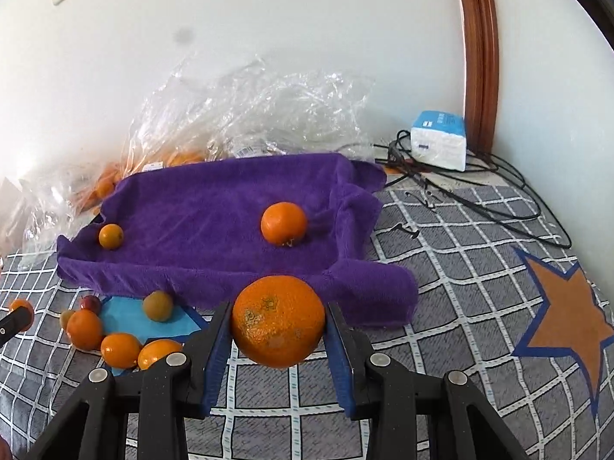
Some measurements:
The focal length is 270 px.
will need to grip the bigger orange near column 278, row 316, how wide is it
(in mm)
38 millimeters
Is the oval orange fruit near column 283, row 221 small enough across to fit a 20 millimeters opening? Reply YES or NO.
NO
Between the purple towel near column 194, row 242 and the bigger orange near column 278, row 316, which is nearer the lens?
the bigger orange
